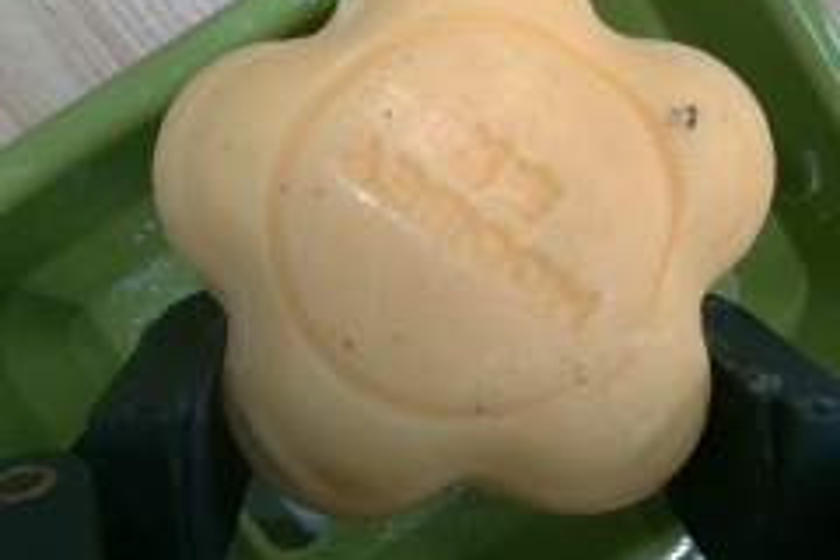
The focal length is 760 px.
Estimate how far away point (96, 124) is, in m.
0.086
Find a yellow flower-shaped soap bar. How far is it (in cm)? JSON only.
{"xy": [463, 173], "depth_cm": 6.2}
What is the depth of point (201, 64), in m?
0.086
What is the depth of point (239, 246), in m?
0.066
